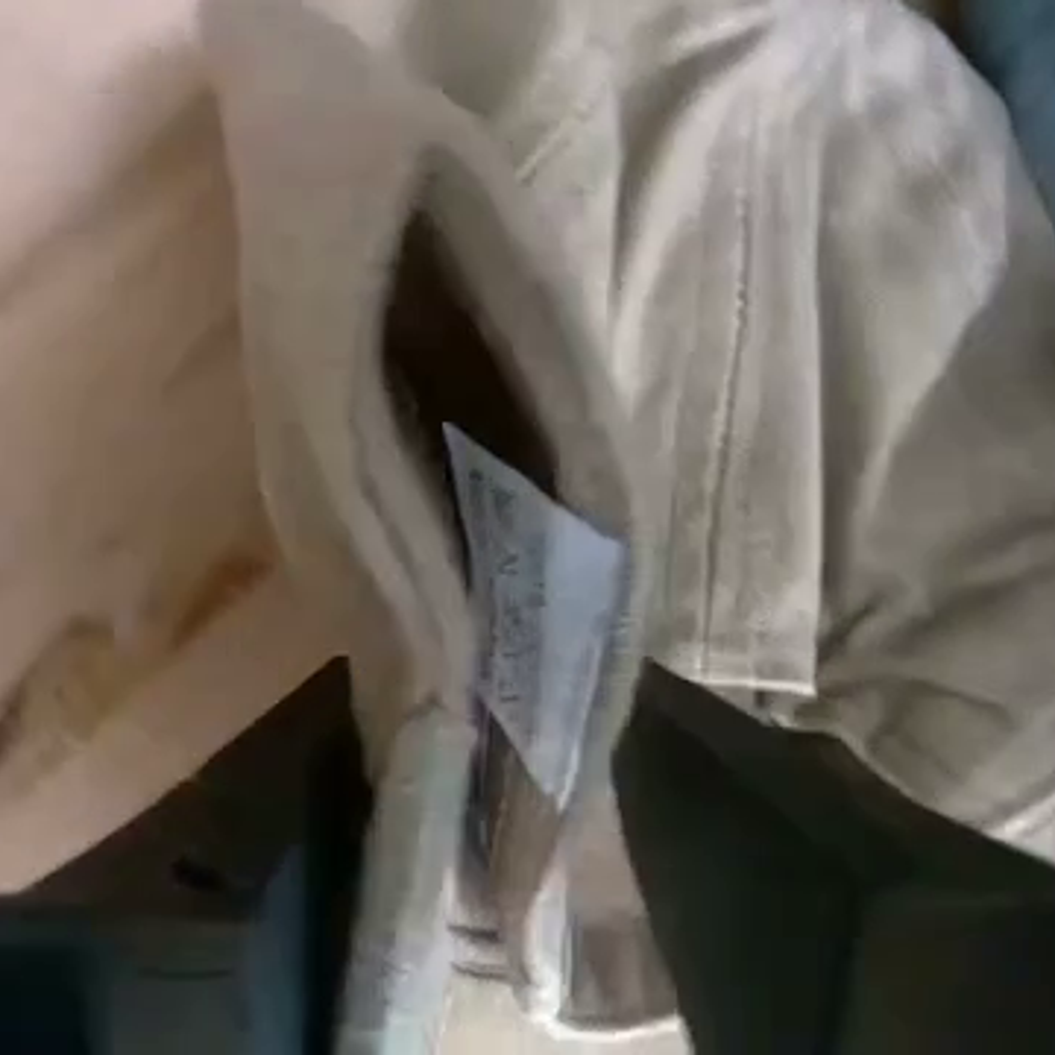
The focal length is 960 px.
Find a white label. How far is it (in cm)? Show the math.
Pixel: (543, 558)
Endpoints: (479, 617), (616, 600)
Size in the image = √((616 − 479)² + (617 − 600)²) = 138 px
Actual size ≈ 1.3 cm
Depth = focal length × actual size / size in the image = 960 × 1.3 / 138 = 9.0 cm
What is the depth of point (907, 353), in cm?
14.7
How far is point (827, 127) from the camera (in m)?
0.139
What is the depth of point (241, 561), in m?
0.123
